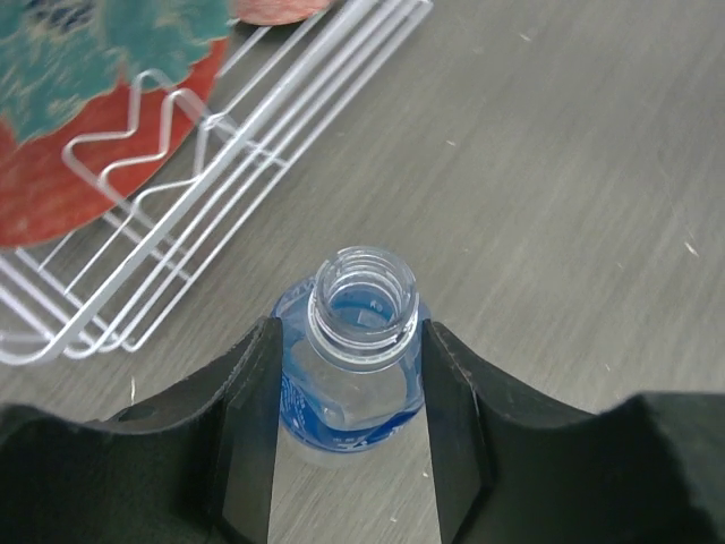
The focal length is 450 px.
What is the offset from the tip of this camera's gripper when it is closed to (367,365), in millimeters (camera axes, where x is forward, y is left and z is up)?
(3, -5, -13)

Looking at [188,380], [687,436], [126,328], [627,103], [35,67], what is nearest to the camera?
[687,436]

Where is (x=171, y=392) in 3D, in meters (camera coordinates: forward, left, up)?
(0.086, 0.038, -0.023)

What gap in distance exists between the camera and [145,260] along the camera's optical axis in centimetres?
33.4

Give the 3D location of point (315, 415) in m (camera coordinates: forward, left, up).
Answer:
(0.157, 0.017, -0.050)

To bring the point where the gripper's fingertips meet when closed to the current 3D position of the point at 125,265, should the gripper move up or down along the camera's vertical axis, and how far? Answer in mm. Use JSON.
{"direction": "up", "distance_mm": 23}

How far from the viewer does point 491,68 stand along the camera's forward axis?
0.377m

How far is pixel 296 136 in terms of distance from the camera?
1.199ft

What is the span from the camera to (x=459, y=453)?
0.300 ft

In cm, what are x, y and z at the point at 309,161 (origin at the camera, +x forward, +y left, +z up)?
(36.2, 4.4, 9.2)

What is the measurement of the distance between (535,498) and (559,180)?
0.331m

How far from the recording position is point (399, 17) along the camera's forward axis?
0.393 metres

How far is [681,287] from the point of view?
0.316m

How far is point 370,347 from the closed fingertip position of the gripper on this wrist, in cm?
0.9

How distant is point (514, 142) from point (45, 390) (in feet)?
1.327

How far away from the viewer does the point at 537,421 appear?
6.6 centimetres

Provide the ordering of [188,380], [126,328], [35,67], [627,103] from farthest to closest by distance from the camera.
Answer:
1. [627,103]
2. [126,328]
3. [35,67]
4. [188,380]

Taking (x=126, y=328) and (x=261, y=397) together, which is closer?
(x=261, y=397)

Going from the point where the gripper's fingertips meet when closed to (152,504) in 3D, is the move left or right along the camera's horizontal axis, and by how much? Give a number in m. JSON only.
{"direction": "left", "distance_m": 0.024}

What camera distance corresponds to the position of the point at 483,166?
352mm

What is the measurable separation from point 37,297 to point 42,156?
0.127 metres

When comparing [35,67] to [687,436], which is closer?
[687,436]

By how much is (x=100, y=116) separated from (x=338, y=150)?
169 mm

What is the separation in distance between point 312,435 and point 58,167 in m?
0.242

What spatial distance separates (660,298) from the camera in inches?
12.39

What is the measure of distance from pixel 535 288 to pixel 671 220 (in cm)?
11.8

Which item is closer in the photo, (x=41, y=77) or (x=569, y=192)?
(x=41, y=77)
